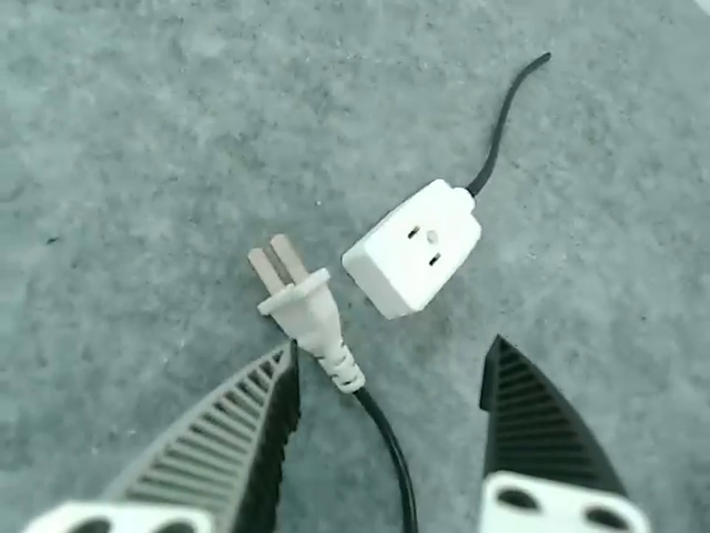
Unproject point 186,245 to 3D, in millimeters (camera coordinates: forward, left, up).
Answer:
(138, 43, 4)

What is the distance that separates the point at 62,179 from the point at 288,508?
105 mm

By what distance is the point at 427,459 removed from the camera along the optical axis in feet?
0.534

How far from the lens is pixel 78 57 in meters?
0.132

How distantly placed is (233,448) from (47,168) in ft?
0.280

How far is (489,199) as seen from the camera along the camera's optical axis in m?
0.188

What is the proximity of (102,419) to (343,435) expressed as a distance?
0.214 feet

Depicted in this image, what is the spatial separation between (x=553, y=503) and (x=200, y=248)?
0.104 metres

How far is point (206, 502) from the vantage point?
7.8 centimetres

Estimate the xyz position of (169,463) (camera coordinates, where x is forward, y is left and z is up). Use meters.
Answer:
(0.085, 0.029, -0.034)

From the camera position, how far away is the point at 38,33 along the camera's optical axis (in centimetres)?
12.8

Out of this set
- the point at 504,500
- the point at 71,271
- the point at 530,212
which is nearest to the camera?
the point at 504,500

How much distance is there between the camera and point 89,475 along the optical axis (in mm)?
122

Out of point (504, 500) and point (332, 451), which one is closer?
point (504, 500)

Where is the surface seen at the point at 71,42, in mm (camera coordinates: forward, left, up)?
(131, 71, 57)

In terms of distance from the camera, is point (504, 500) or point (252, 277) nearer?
point (504, 500)

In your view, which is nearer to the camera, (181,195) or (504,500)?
(504,500)

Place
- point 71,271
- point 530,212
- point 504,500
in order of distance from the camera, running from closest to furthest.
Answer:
1. point 504,500
2. point 71,271
3. point 530,212

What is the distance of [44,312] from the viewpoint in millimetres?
122

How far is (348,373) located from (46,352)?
0.254 ft

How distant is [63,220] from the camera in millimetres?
125

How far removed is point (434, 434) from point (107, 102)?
138mm

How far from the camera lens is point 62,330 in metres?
0.123
